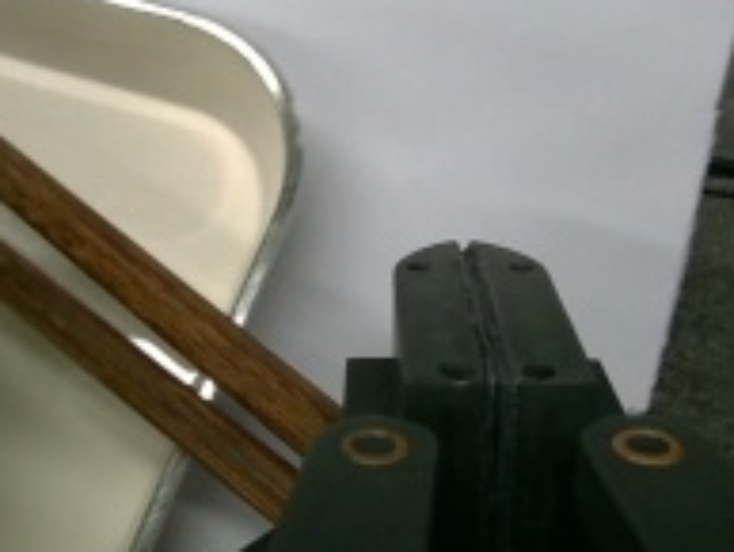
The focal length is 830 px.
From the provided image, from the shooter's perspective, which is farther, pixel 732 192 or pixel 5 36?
pixel 732 192

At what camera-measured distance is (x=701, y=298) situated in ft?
2.517

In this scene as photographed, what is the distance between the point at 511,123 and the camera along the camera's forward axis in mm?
143

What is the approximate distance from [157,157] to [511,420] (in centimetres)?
9.0

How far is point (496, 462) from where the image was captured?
0.077 m

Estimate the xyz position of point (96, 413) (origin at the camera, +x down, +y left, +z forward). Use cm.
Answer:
(2.1, 4.1, 12.7)

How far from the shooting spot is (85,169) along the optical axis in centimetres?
14.4

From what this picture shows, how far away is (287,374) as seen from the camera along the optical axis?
9.6 cm

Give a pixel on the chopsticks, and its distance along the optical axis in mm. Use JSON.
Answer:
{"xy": [62, 222], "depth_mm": 107}

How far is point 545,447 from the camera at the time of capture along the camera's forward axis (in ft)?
0.251

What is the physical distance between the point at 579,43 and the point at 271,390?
0.301ft

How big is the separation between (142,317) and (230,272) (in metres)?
0.035

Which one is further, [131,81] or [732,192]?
[732,192]

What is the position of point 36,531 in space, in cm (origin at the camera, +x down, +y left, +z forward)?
(3.7, 4.8, 12.2)

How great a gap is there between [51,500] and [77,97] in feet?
0.233

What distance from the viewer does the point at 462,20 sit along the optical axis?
0.152m

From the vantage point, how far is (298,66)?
0.151 m
